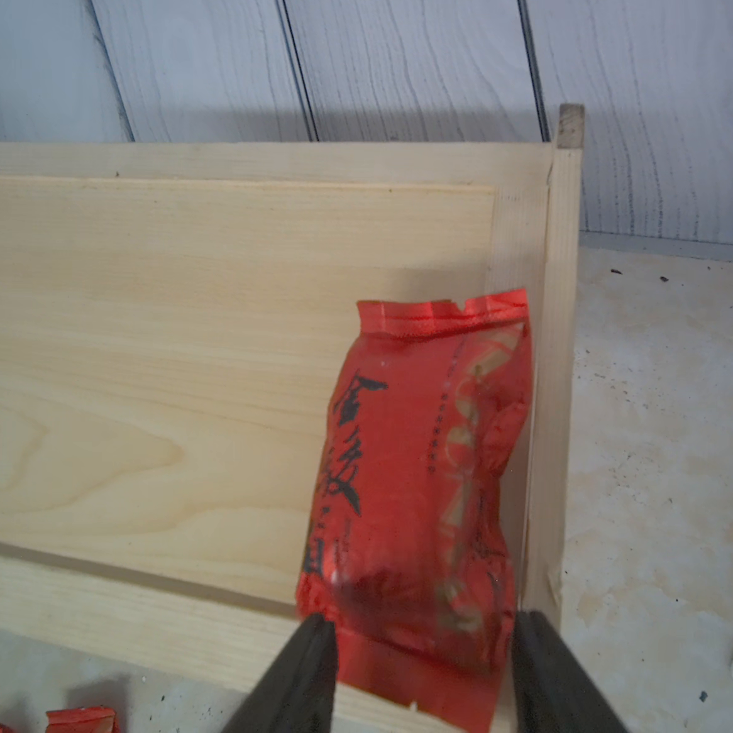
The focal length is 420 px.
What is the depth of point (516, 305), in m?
0.114
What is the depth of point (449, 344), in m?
0.108
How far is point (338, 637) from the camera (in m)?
0.095
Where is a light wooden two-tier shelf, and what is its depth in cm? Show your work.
Location: (124, 371)
Edge pixels: (207, 144), (207, 680)
Size in pixels = 680 - 144 = 536 px
Real size ~ 19.6 cm
Depth = focal length * real size / size in pixels = 420 * 19.6 / 536 = 15.4 cm
